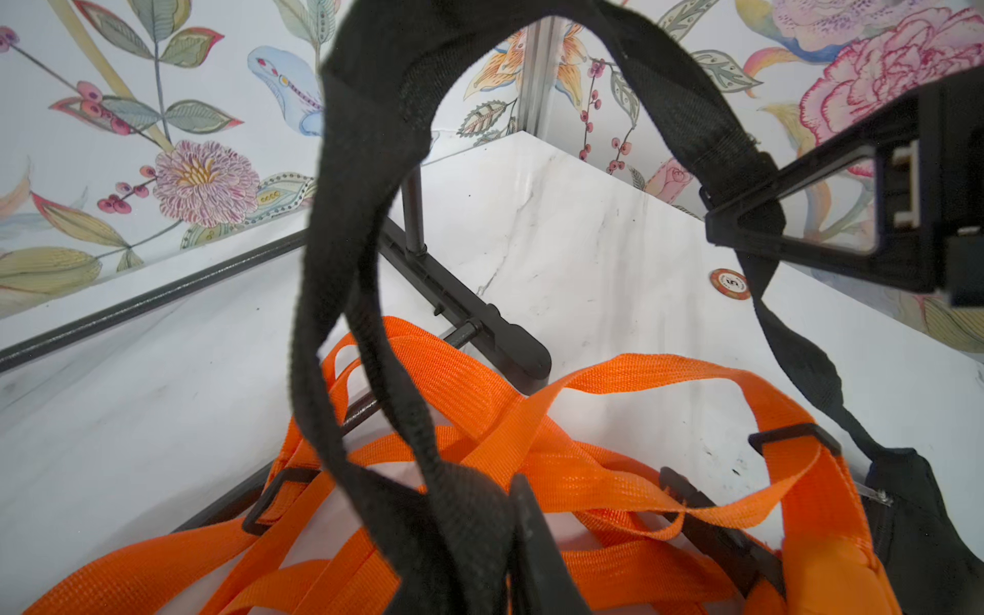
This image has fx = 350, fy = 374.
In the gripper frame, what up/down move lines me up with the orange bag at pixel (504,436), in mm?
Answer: 56 millimetres down
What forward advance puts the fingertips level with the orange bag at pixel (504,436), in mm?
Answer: 71 millimetres
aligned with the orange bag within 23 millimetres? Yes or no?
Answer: no
